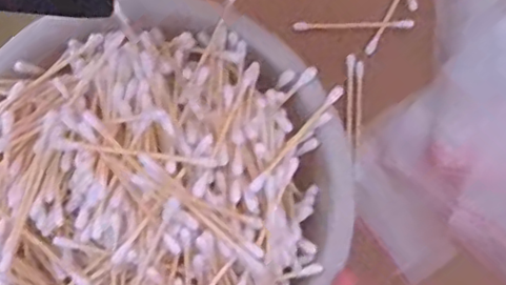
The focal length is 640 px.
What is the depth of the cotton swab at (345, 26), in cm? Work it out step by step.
Edges: (292, 27), (415, 24)
True size: about 7.3 cm
Size in pixels = sqrt((415 - 292)^2 + (27 - 24)^2) = 123 px
Depth = focal length * true size / size in pixels = 640 * 7.3 / 123 = 38.0 cm
